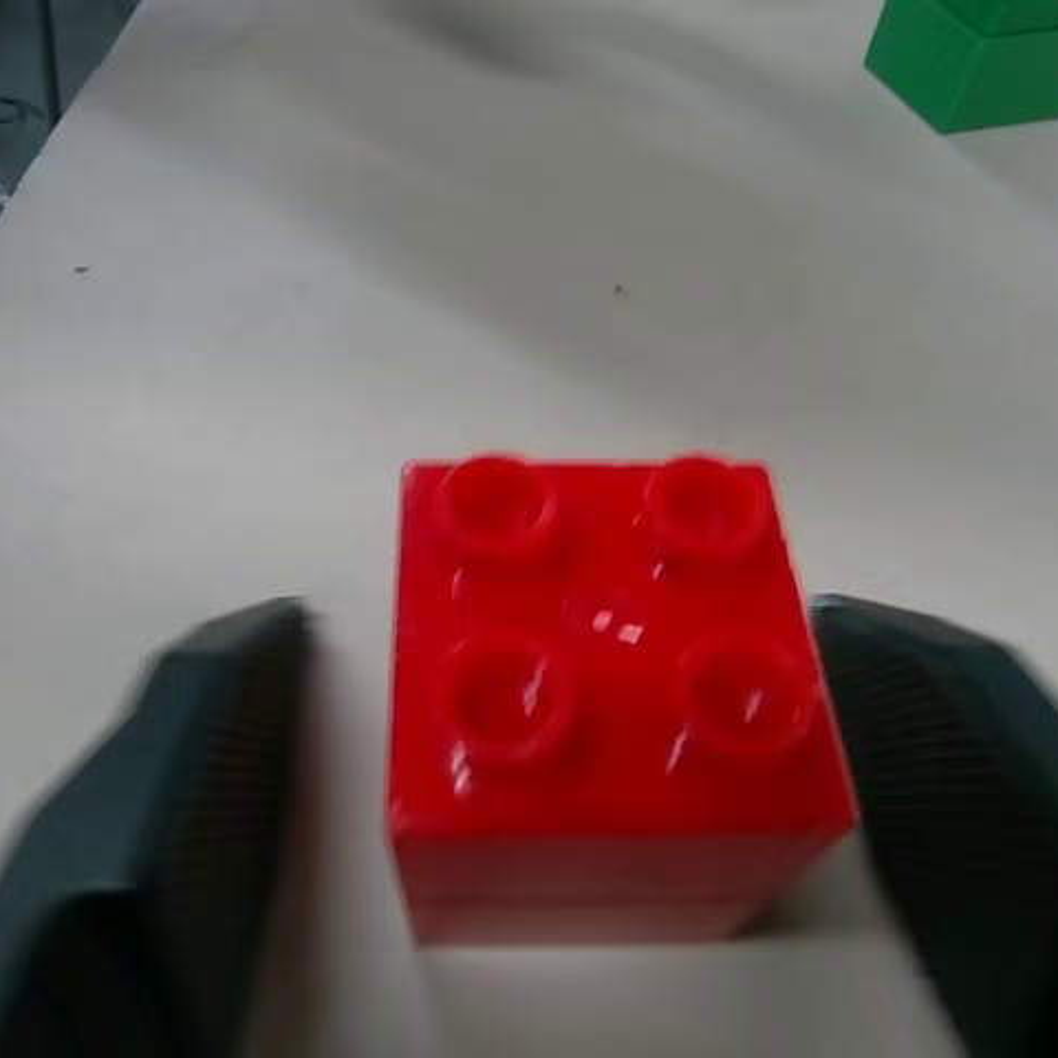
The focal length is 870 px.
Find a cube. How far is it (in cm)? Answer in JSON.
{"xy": [609, 671], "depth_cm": 6.7}
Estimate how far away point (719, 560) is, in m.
0.071
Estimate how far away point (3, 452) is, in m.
0.113
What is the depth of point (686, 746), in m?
0.063
